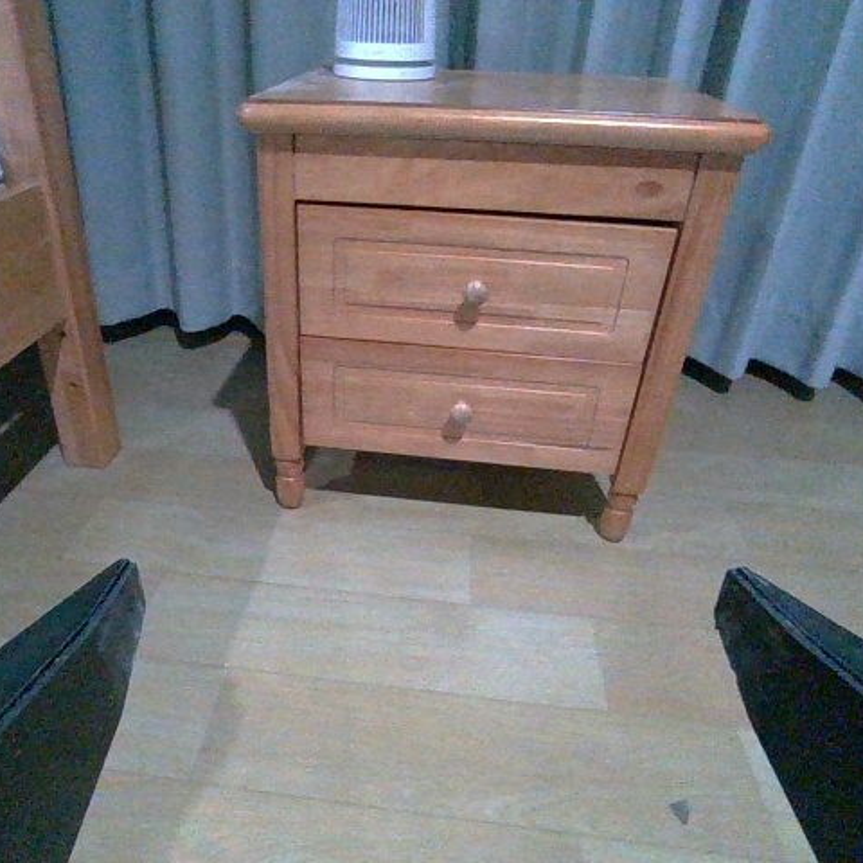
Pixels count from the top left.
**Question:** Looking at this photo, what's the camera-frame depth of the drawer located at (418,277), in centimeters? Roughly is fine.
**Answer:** It's about 72 cm away.

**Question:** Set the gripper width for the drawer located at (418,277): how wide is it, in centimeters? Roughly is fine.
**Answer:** It's about 13 cm across.

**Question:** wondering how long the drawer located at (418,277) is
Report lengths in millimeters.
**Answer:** I'd say 358 mm.

